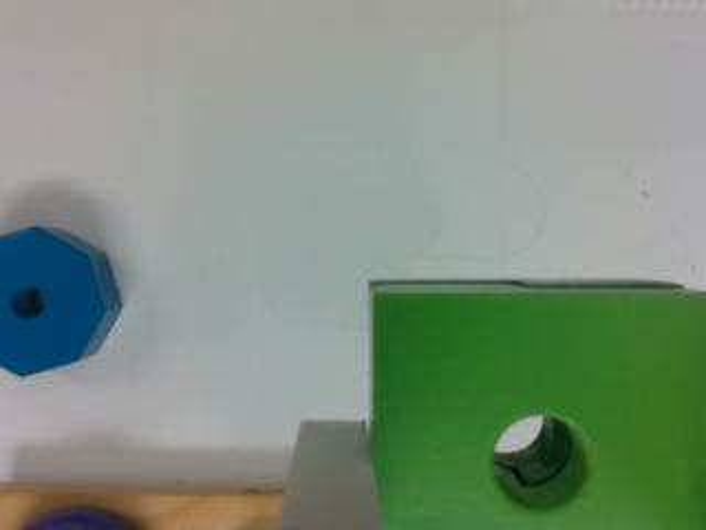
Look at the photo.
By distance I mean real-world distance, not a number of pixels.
how far apart the spot at pixel x=279, y=248 and the spot at pixel x=230, y=226
Answer:
about 1.1 inches
I want to know how far the spot at pixel x=195, y=438 is from the camera.
Answer:
about 14.4 inches
Depth reading at the spot at pixel x=84, y=327?
Answer:
about 13.3 inches
